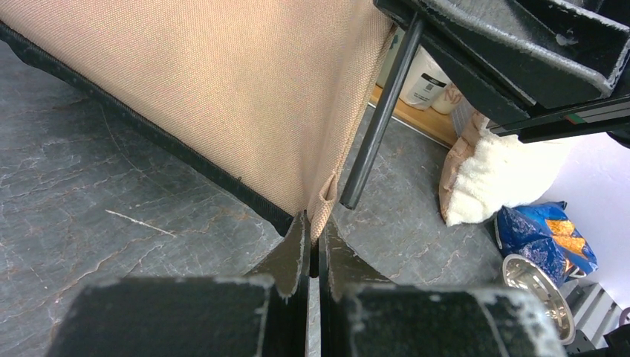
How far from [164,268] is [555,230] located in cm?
70.5

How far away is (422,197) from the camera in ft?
1.85

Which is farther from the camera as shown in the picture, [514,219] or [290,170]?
[514,219]

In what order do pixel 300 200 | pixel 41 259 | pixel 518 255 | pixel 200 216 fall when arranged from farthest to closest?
pixel 518 255, pixel 200 216, pixel 41 259, pixel 300 200

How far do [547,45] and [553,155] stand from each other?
631 millimetres

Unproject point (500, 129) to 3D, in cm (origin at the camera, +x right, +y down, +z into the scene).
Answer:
(8.7, -2.4, 15.3)

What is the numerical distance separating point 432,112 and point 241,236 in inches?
23.31

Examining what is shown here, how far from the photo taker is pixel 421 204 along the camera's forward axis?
0.55 metres

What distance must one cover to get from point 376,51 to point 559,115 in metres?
0.07

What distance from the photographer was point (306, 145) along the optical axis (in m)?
0.14

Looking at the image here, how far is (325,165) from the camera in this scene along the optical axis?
0.396 ft

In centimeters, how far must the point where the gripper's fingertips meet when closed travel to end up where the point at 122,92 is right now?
11.2

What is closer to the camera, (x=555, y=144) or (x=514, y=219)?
(x=514, y=219)

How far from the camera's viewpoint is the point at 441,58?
124mm

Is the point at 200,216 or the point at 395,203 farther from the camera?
the point at 395,203

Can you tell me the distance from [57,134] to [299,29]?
12.85 inches

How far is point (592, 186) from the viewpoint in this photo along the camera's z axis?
25.78 inches

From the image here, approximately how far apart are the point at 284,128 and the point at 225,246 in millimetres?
236

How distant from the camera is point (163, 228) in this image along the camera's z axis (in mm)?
323

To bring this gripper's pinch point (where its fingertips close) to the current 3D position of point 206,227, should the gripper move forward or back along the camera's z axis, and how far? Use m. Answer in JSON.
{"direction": "forward", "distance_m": 0.196}

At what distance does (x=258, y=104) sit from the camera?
5.78 inches

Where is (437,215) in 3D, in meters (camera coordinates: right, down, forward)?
(0.204, 0.063, 0.554)

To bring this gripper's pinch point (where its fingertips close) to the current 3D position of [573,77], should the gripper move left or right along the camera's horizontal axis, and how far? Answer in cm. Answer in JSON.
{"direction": "right", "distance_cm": 8.2}

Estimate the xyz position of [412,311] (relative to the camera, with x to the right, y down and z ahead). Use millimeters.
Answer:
(9, 13, 32)

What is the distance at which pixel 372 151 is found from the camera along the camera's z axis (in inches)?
4.12

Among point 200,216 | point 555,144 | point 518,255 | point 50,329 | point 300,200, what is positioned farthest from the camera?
point 555,144

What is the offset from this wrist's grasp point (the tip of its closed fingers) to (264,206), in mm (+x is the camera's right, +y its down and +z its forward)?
(-24, -6, 0)
